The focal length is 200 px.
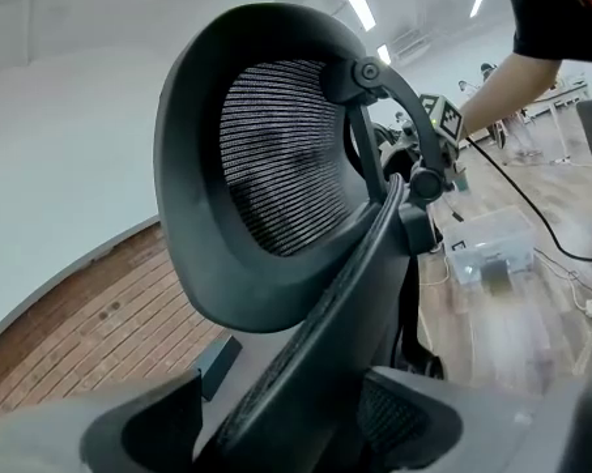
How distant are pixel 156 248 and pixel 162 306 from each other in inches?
11.36

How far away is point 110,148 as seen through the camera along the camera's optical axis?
73.7 centimetres

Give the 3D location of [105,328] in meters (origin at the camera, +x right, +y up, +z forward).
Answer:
(-0.793, -0.356, 0.540)

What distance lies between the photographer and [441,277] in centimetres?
140.7

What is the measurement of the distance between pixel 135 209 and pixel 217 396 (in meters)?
0.866

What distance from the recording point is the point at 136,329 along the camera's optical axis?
2.060ft

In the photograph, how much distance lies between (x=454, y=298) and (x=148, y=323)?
1.841 metres

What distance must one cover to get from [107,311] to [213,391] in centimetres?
58.4

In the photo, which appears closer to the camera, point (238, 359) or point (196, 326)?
point (238, 359)

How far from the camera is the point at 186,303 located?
0.832 meters

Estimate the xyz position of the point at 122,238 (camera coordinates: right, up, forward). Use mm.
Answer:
(-759, 19, 682)

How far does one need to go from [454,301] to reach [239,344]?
140.1 cm

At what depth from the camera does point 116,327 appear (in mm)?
576

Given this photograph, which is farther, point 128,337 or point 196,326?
point 196,326

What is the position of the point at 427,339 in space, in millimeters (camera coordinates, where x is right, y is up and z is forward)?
(754, -542, 903)

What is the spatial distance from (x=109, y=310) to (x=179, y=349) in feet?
1.204

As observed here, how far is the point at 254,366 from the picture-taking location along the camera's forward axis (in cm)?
51.9

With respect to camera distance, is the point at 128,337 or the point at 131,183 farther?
the point at 131,183

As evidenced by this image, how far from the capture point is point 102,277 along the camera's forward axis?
0.608m

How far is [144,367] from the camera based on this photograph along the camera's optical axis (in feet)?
1.903

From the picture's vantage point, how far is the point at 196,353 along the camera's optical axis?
0.761m
